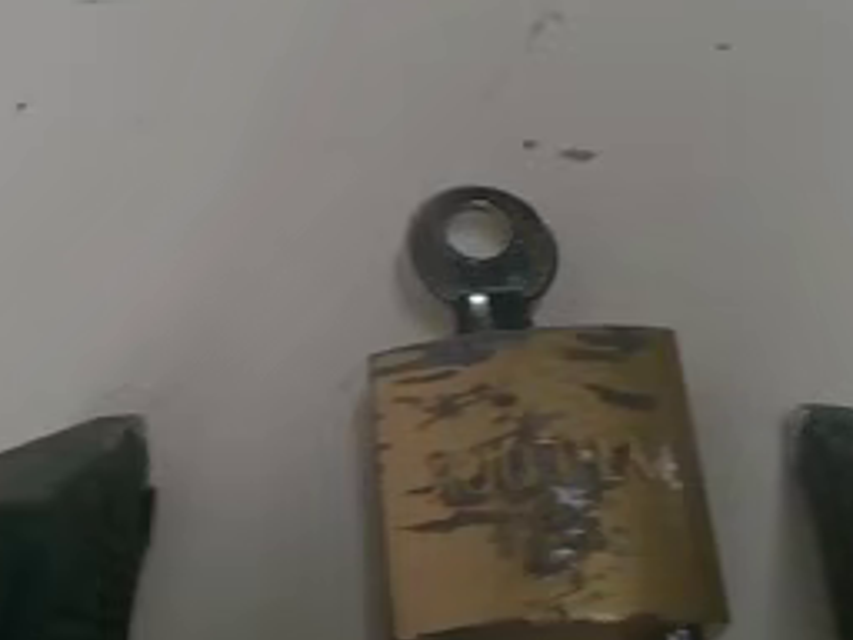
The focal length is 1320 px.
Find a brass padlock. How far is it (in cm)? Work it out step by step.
Pixel: (544, 521)
Endpoints: (389, 575), (710, 533)
Span in pixels = √((710 − 389)² + (575 − 533)²) = 324 px
True span ≈ 2.2 cm
Distance = focal length × true span / span in pixels = 1320 × 2.2 / 324 = 9.0 cm
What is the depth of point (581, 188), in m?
0.117
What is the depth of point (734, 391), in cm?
10.6
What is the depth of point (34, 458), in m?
0.098
